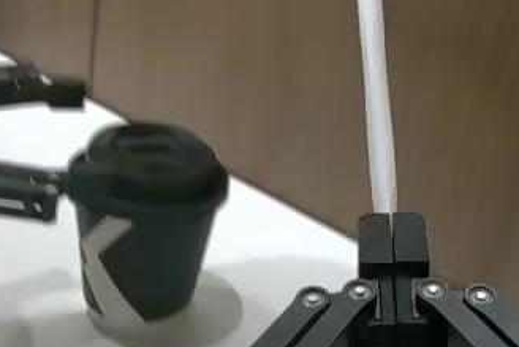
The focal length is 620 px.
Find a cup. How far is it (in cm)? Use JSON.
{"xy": [143, 233], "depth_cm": 33.8}
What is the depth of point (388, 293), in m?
0.161
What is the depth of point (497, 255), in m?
0.452
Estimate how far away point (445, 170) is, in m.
0.463
